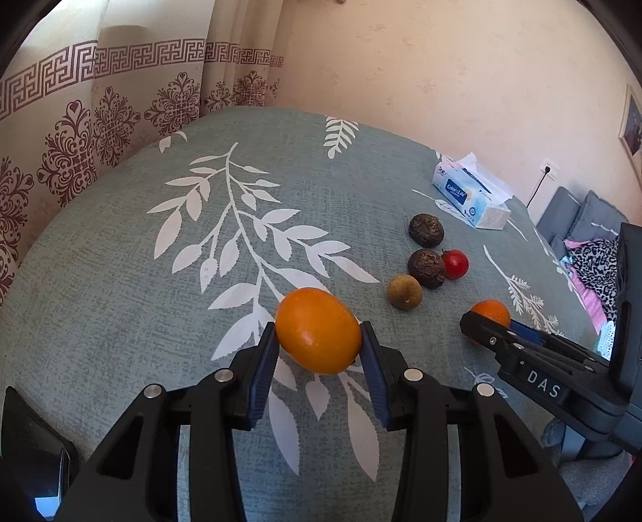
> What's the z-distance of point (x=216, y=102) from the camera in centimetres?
42.7 centimetres.
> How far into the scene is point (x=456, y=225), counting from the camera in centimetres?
Roughly 29.4 centimetres.
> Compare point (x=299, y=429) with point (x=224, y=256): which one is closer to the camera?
Point (x=299, y=429), I think.
